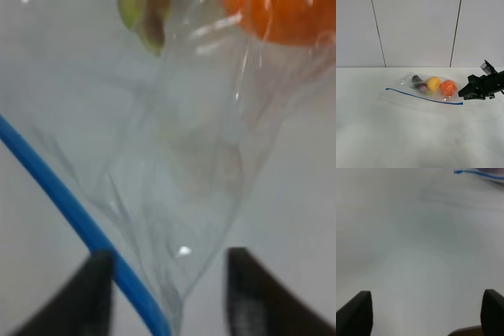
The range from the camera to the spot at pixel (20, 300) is 39 centimeters.
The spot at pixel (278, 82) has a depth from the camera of 23 centimeters.
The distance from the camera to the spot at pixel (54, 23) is 37 centimeters.
